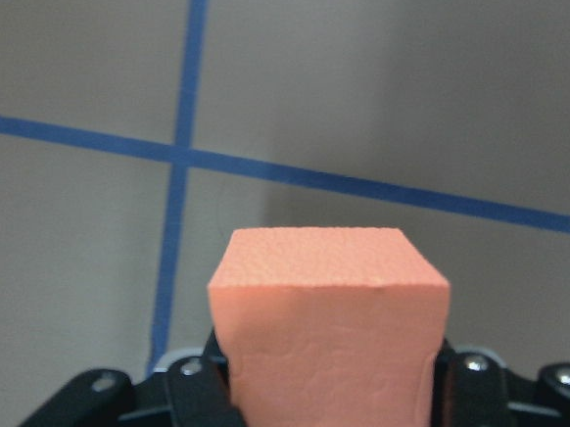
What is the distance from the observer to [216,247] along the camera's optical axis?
0.251 m

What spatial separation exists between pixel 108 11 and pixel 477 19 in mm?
191

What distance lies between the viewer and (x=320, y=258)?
0.125m

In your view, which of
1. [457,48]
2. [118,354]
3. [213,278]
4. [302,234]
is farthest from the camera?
[118,354]

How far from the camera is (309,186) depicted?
0.809ft

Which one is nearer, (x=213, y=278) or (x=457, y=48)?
(x=213, y=278)

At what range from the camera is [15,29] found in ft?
0.788

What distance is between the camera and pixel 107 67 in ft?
0.791

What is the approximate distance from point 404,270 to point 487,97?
16.4 centimetres

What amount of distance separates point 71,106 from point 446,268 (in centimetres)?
21.9

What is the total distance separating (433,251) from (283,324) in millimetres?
161

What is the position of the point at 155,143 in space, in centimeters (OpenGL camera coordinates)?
(-6.9, 3.7, -24.5)

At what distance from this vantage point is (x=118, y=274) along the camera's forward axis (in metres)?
0.254

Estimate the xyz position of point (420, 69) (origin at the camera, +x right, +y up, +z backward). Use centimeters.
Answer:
(7.1, 7.6, -23.9)

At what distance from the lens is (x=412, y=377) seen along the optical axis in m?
0.105

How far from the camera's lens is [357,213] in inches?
9.76

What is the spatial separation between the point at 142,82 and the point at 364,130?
0.120 metres

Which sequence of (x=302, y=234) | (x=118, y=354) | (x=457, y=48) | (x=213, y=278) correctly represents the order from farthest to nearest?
(x=118, y=354) → (x=457, y=48) → (x=302, y=234) → (x=213, y=278)

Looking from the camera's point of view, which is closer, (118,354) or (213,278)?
(213,278)

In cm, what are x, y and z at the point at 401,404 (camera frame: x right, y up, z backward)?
(2.8, -4.7, -11.2)

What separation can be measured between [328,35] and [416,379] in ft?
0.613

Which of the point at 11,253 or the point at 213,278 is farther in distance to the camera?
the point at 11,253

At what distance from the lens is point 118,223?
0.822ft
